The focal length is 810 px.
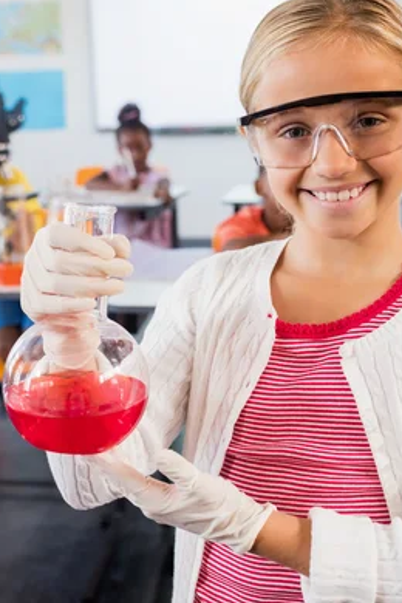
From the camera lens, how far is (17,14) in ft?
20.6

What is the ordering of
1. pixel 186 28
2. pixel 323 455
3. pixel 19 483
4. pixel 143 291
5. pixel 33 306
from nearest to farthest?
pixel 33 306, pixel 323 455, pixel 143 291, pixel 19 483, pixel 186 28

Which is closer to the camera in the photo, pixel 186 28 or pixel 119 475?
pixel 119 475

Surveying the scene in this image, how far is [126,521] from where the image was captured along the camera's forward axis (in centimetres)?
274

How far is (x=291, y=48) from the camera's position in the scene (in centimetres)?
82

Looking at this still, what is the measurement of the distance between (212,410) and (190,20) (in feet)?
18.6

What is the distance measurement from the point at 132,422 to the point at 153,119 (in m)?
5.78

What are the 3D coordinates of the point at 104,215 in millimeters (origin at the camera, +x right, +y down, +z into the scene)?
(-89, -79, 743)

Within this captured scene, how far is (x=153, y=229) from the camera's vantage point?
4.29 meters

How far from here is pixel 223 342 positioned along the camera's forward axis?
0.93 metres

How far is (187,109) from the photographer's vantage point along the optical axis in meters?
6.29

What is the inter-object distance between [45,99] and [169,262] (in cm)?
413

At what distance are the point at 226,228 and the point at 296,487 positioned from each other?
5.33 feet

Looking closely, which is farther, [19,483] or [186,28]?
[186,28]

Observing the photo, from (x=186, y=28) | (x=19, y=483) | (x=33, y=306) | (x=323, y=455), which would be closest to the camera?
(x=33, y=306)

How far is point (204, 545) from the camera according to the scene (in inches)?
37.5

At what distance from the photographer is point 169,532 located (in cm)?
265

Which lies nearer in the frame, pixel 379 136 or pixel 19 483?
pixel 379 136

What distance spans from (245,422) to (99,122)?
5787mm

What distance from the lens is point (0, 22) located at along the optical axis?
20.7 feet

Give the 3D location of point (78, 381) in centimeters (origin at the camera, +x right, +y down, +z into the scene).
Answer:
(-12, 7, 76)

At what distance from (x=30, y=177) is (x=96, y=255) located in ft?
20.1

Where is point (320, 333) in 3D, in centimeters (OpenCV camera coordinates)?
(13, 3, 89)
